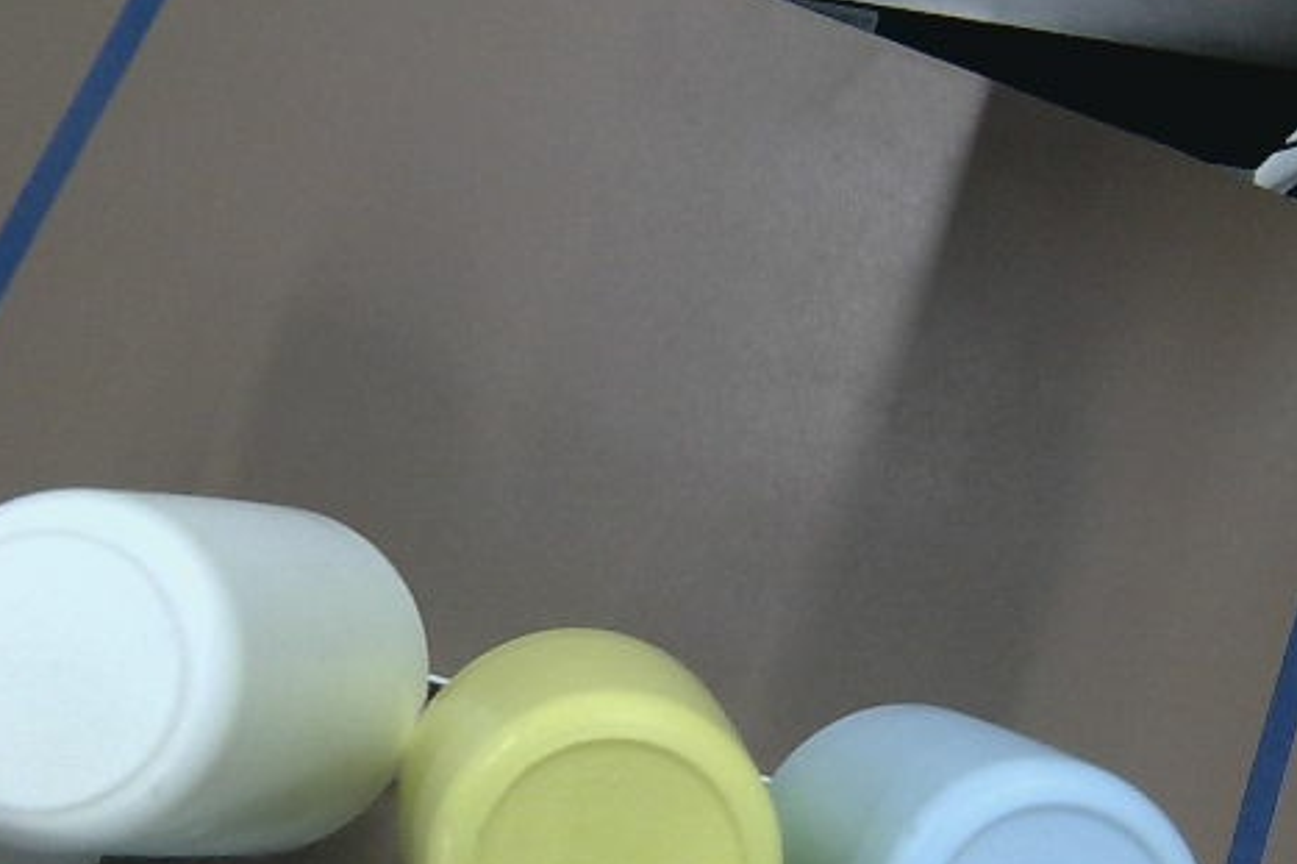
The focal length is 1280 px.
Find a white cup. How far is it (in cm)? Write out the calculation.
Position in the image: (129, 670)
Edge pixels: (149, 851), (164, 496)
Size in pixels = sqrt((164 - 149)^2 + (851 - 496)^2) = 355 px
Actual size: about 5.8 cm
Distance from the camera = focal length * actual size / size in pixels = 1280 * 5.8 / 355 = 20.9 cm
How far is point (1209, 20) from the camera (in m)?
0.468
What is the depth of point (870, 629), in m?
0.376
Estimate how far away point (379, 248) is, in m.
0.384
